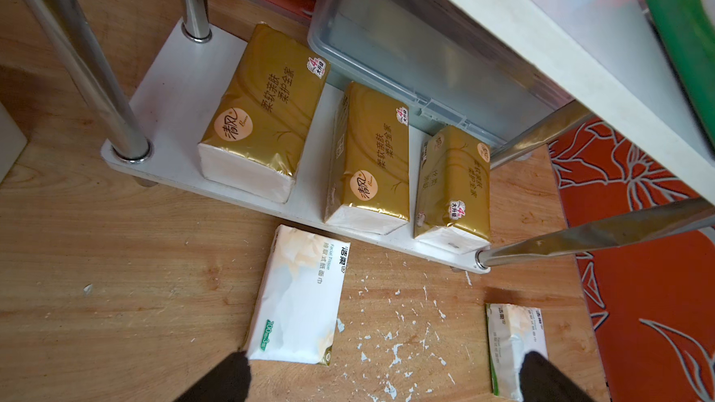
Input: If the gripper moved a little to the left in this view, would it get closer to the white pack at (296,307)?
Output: Yes.
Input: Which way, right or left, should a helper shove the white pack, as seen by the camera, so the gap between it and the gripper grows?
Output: Left.
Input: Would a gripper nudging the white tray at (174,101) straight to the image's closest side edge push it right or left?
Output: Left.
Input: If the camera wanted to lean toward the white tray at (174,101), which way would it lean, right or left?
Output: Left.
